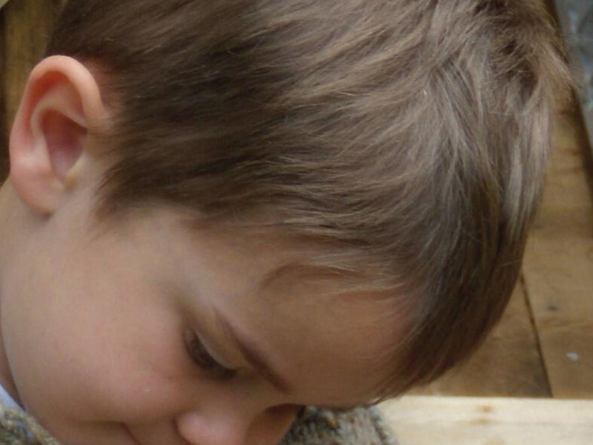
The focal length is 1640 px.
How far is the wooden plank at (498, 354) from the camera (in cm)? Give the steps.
Opposite edges: (522, 277), (418, 392)
Real size: about 29.0 cm
Size in pixels = sqrt((522 - 418)^2 + (392 - 277)^2) = 155 px
Distance = focal length * real size / size in pixels = 1640 * 29.0 / 155 = 306.8 cm
